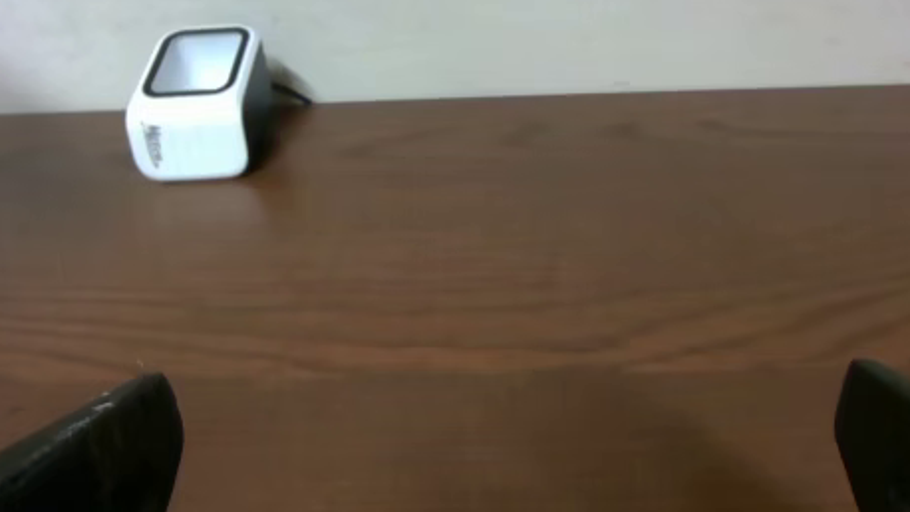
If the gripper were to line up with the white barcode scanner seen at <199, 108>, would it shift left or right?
Left for the white barcode scanner seen at <199, 108>.

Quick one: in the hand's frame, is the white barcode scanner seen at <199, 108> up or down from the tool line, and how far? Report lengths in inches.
It's 2.7 inches down in the gripper's frame.

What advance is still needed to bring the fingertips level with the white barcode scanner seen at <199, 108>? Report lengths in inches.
Still 15.0 inches.

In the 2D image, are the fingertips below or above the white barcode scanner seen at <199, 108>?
In the 2D image, the fingertips are below the white barcode scanner seen at <199, 108>.

